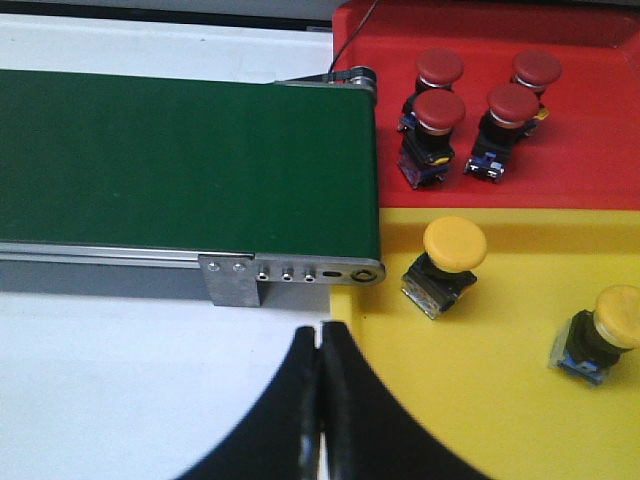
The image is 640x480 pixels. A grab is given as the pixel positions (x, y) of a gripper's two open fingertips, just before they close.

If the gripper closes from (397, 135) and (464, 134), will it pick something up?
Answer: Yes

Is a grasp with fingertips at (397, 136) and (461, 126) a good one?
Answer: Yes

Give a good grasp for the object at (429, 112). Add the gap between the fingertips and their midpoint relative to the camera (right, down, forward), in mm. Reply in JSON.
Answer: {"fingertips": [[393, 125], [469, 145]], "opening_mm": 60, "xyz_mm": [89, -72, 383]}

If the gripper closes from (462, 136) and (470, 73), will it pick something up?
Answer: No

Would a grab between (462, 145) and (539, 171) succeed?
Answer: No

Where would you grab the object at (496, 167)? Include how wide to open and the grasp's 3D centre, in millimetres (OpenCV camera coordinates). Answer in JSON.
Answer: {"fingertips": [[464, 115], [538, 142]], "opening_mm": 59, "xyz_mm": [144, -78, 387]}

